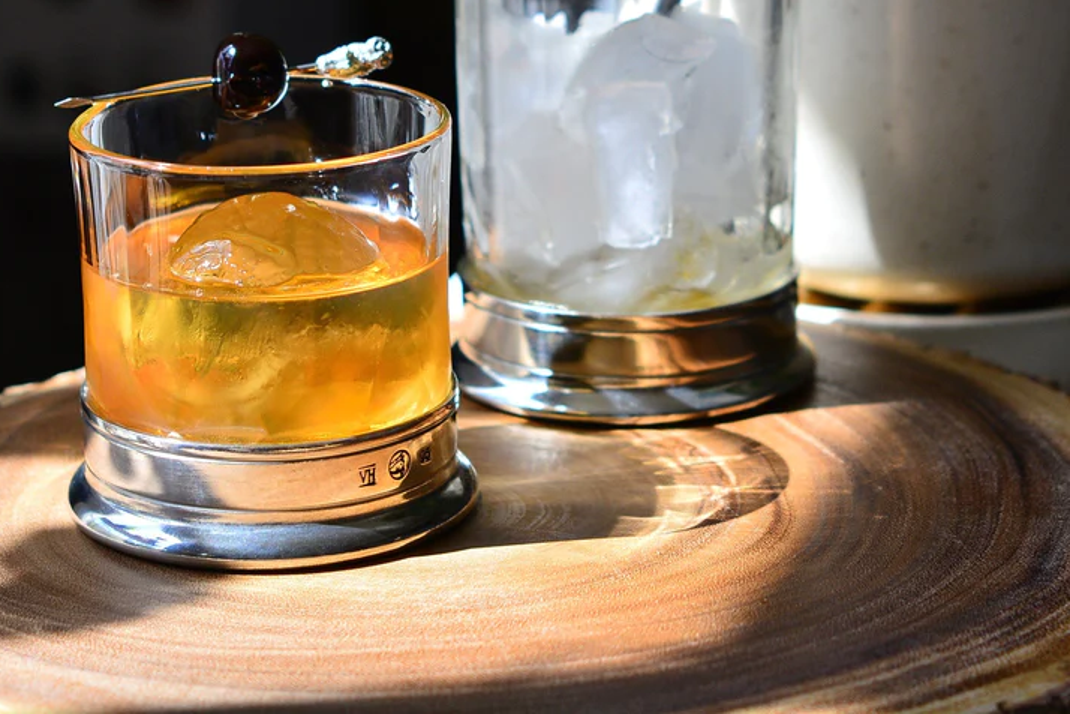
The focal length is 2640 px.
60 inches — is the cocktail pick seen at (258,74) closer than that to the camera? yes
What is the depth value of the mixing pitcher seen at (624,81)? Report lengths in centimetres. It's about 65.9 centimetres away.
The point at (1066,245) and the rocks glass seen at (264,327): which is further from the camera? The point at (1066,245) is deeper.
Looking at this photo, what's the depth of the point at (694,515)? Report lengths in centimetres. Around 62.4 centimetres.
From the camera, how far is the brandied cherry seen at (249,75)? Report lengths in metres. The brandied cherry seen at (249,75) sits about 0.616 metres away.
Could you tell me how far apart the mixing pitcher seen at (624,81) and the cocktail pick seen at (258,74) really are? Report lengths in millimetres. Looks like 98 millimetres.
